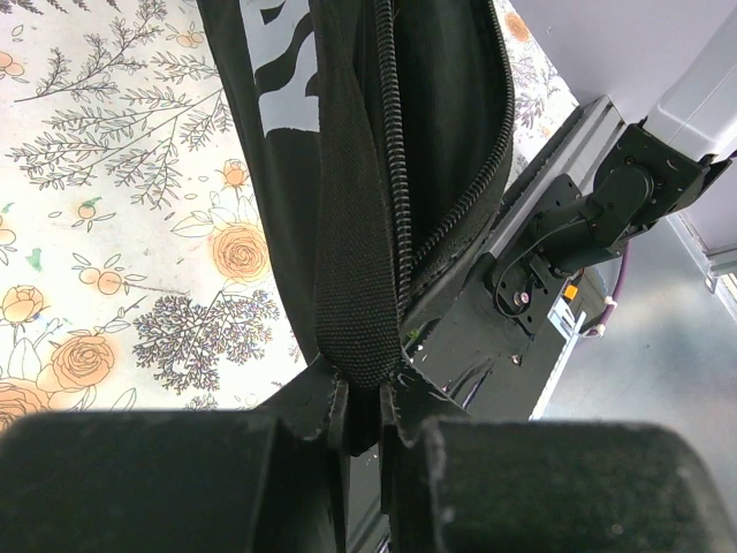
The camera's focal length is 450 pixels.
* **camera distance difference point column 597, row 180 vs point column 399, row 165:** 25.0 centimetres
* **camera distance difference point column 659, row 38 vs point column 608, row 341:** 7.7 centimetres
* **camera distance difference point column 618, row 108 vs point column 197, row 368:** 37.1 centimetres
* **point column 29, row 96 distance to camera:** 24.4 centimetres
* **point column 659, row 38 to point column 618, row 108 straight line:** 9.7 centimetres
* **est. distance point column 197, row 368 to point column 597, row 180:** 33.5 centimetres
